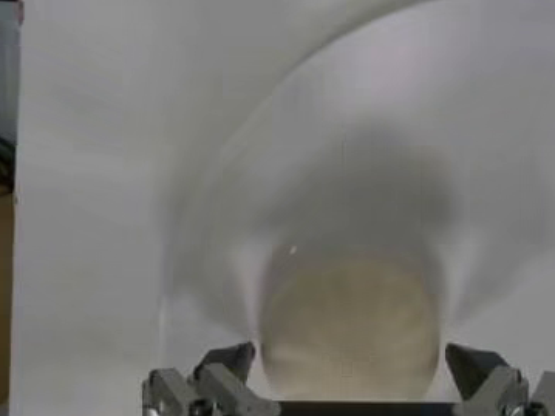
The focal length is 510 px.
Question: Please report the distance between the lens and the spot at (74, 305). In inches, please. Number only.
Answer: 10.0

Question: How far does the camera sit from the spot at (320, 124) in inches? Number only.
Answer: 9.1

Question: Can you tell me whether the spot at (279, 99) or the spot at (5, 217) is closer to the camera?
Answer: spot at (279, 99)

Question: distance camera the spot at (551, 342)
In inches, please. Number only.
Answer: 9.2

